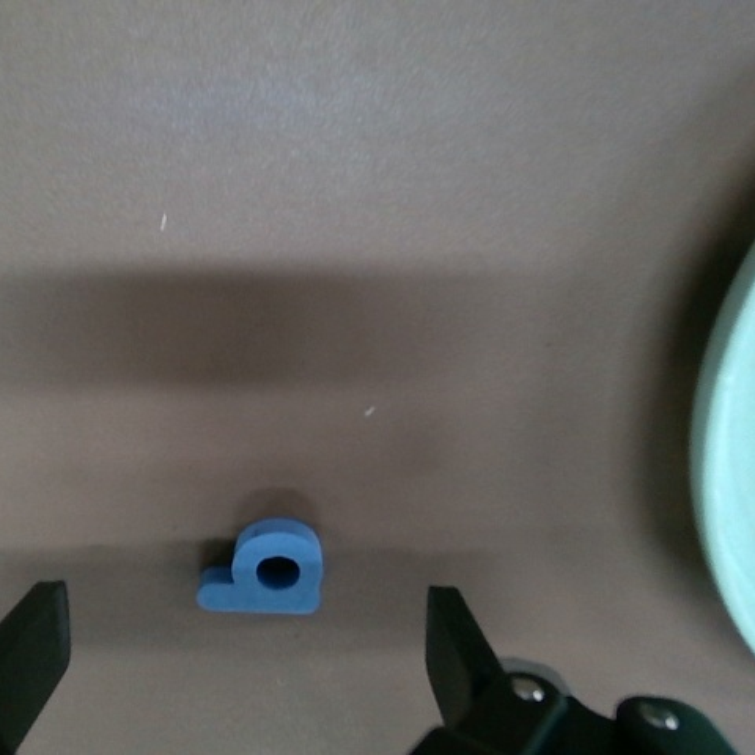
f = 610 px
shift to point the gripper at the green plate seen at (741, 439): Right by 12.5 cm, then up by 4.5 cm.
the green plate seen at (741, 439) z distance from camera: 15.4 cm.
